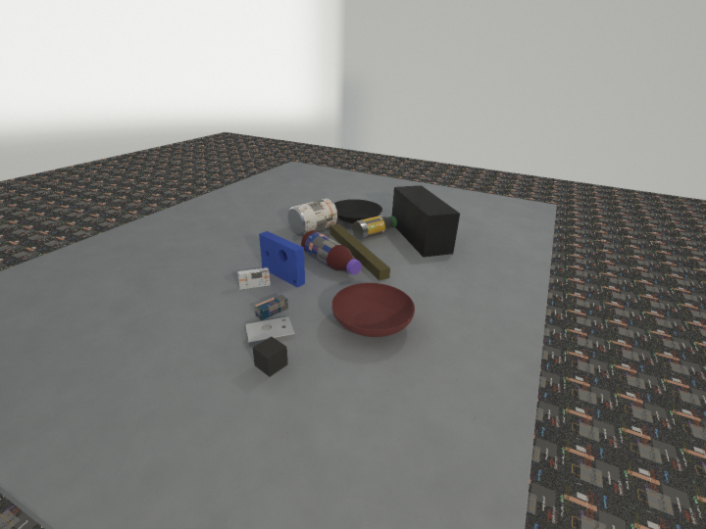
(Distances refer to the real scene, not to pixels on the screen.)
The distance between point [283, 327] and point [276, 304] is 5.1 cm.
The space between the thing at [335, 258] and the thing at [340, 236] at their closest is 2.7 cm.
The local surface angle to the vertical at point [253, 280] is 0 deg.
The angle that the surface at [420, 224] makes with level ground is 90 deg.
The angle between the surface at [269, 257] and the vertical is 2 deg.
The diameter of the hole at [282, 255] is 2.5 cm.
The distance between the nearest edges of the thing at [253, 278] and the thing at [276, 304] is 7.2 cm.
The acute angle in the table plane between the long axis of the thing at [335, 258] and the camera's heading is 42 deg.
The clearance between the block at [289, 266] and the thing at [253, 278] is 2.5 cm.
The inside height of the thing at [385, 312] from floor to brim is 3.6 cm.
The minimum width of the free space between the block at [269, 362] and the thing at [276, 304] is 9.0 cm.
